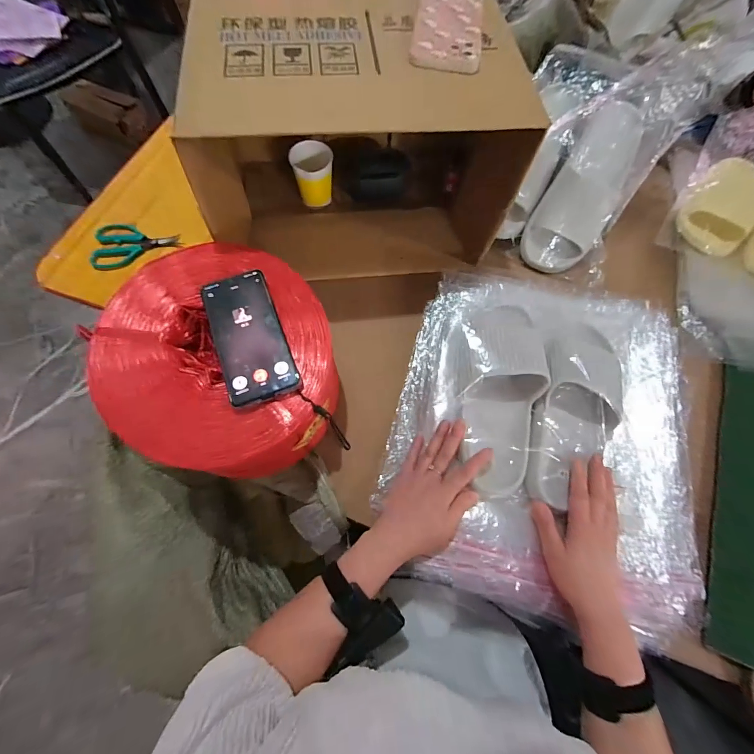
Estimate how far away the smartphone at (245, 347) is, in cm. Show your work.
Edge pixels: (231, 276), (268, 400)
True span parallel to the image plane ≈ 14.8 cm
Span in pixels = sqrt((268 - 231)^2 + (400 - 276)^2) = 129 px
Focal length ≈ 350 px
Distance = focal length * true span / span in pixels = 350 * 14.8 / 129 = 40.2 cm
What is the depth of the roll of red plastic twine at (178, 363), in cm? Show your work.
Edge pixels: (86, 363), (336, 363)
True span parallel to the image plane ≈ 31.9 cm
Span in pixels = 336 - 86 = 250 px
Distance = focal length * true span / span in pixels = 350 * 31.9 / 250 = 44.7 cm
